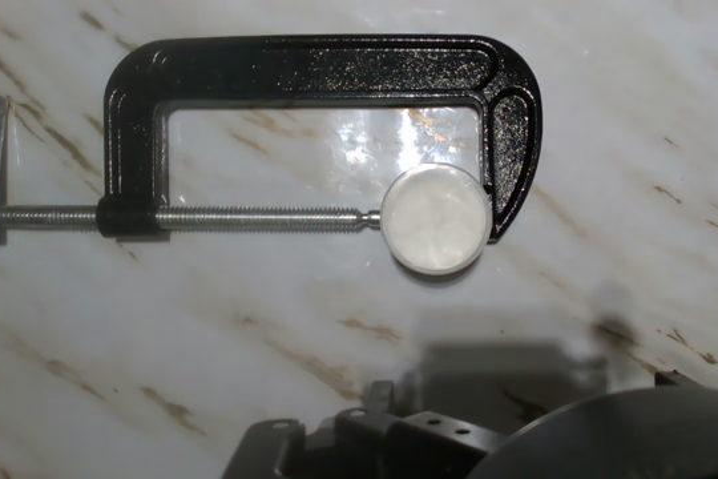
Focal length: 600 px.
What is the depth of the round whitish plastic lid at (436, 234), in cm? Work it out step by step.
Real span: about 6.4 cm
Edges: (436, 164), (436, 274)
Span in the image = 274 - 164 = 110 px
Distance = focal length * real span / span in the image = 600 * 6.4 / 110 = 34.9 cm
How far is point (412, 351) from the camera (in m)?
0.427
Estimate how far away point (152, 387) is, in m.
0.428
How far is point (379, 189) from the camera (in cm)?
42.5
